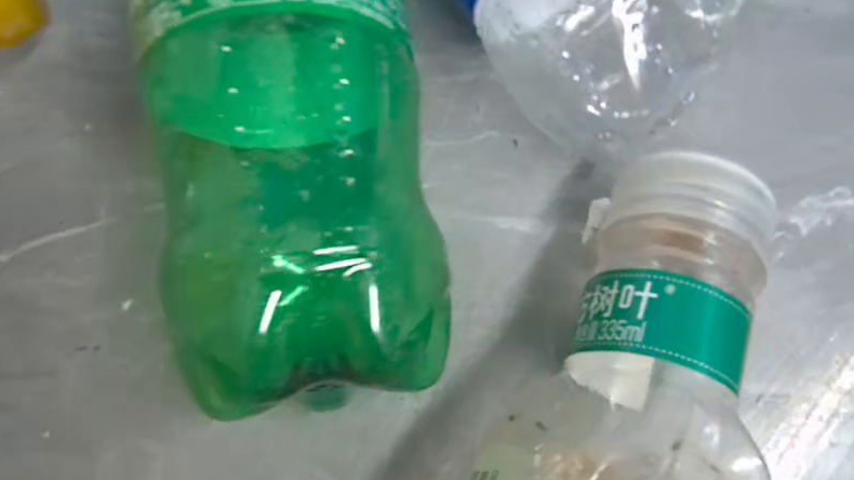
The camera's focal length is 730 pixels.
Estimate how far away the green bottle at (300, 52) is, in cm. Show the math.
Actual span ≈ 5.4 cm
Edges: (140, 75), (409, 37)
Apparent span = √((409 − 140)² + (75 − 37)²) = 272 px
Depth = focal length × actual span / apparent span = 730 × 5.4 / 272 = 14.5 cm
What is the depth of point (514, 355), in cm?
19.5
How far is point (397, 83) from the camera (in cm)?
15.4
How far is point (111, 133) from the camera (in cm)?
19.5
